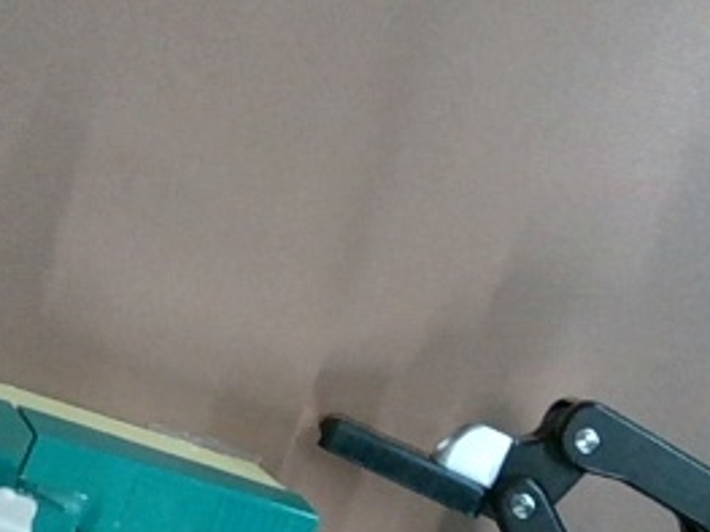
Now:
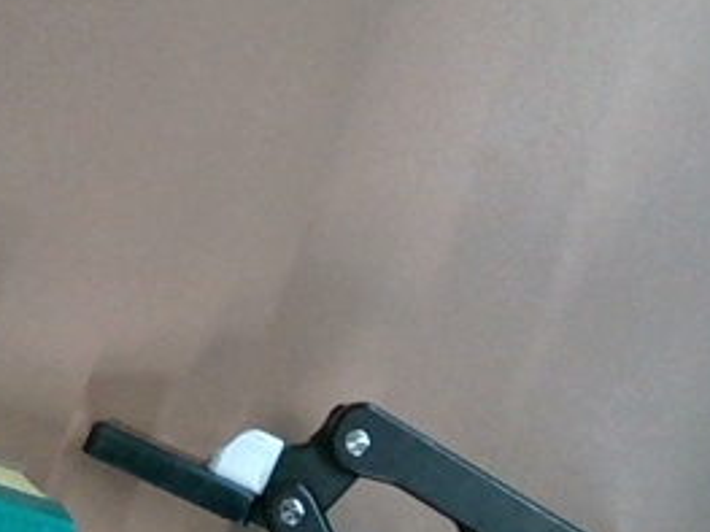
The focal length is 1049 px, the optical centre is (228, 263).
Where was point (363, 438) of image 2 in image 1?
[592, 437]
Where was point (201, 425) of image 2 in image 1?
[419, 417]
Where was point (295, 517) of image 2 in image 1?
[526, 510]
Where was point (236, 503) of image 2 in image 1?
[467, 497]
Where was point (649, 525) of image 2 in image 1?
out of view
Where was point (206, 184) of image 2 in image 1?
[424, 187]
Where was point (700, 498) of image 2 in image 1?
out of view
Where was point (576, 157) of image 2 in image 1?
out of view
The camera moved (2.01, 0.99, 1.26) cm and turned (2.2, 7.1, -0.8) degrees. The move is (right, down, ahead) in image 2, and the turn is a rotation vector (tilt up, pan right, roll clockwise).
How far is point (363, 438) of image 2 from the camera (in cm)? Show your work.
Same point in image 1: (592, 437)
Lens distortion: small
Without the rotation = (592, 437) rotated by (-2.2, -7.1, 0.8) degrees = (451, 476)
Parallax in x = 451 - 363 = 88 px
Pixels from centre = 451 - 228 = 223 px
Depth = (focal length × move right - pixels from centre × move ahead) / parallax = (1049 × 2.01 - 223 × 1.26) / 88 = (2108.49 - 280.98) / 88 = 1827.51 / 88 = 20.8 cm
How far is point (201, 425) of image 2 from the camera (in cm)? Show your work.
Same point in image 1: (419, 417)
Lens distortion: small
Without the rotation = (419, 417) rotated by (-2.2, -7.1, 0.8) degrees = (285, 458)
Parallax in x = 285 - 201 = 84 px
Pixels from centre = 285 - 228 = 57 px
Depth = (focal length × move right - pixels from centre × move ahead) / parallax = (1049 × 2.01 - 57 × 1.26) / 84 = (2108.49 - 71.82) / 84 = 2036.67 / 84 = 24.2 cm
